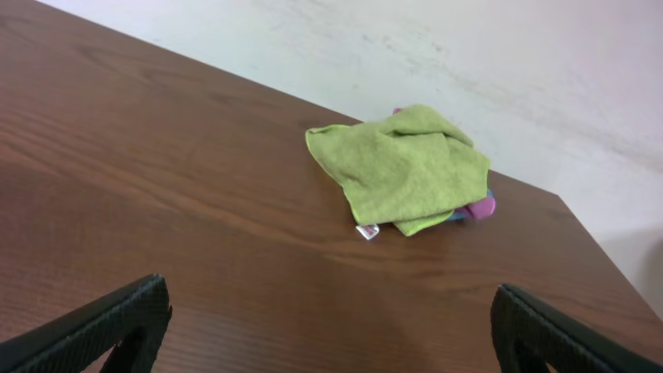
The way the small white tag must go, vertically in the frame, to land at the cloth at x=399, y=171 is up.
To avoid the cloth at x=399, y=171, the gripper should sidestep left.
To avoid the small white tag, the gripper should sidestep left.
